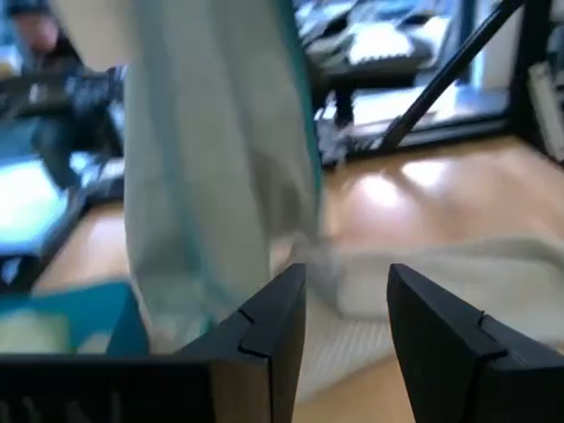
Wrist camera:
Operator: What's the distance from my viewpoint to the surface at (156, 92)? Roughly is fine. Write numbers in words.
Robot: One hundred ninety millimetres.
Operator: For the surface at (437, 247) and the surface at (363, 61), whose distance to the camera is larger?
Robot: The surface at (363, 61).
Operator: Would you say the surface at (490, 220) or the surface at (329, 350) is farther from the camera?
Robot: The surface at (490, 220).
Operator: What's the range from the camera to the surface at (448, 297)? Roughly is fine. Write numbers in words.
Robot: Seventy-eight millimetres.
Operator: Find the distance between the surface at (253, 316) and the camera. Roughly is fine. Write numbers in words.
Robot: Seventy-one millimetres.
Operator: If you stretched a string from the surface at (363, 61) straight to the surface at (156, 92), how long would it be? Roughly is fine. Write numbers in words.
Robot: Seven hundred sixty-six millimetres.
